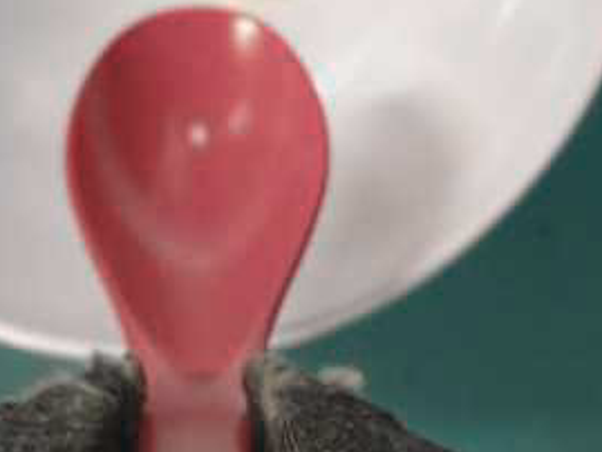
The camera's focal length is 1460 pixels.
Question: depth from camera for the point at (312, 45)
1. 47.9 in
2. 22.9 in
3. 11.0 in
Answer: 3

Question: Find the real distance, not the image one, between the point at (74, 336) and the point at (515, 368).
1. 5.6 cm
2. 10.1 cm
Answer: 2

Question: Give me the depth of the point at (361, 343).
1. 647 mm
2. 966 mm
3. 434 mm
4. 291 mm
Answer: 4

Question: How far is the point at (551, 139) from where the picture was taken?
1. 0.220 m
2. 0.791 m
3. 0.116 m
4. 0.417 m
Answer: 1

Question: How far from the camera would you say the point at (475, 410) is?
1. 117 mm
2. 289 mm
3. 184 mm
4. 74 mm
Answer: 2

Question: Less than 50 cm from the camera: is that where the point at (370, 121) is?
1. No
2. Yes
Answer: 2

